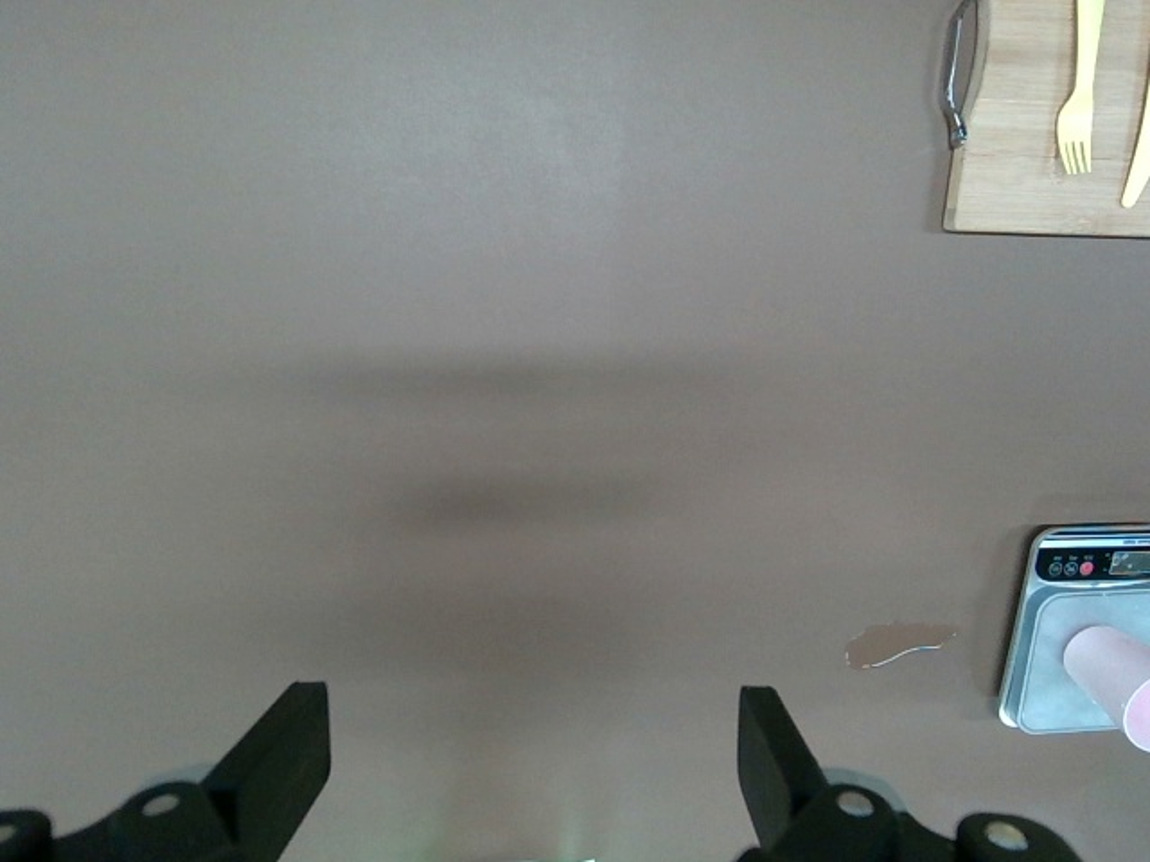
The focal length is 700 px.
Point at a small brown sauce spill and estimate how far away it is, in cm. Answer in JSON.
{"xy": [897, 643], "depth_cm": 63.5}
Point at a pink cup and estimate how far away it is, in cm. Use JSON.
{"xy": [1118, 661], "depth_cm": 56.4}
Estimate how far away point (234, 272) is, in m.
0.500
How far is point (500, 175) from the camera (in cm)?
49.9
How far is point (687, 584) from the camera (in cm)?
59.9
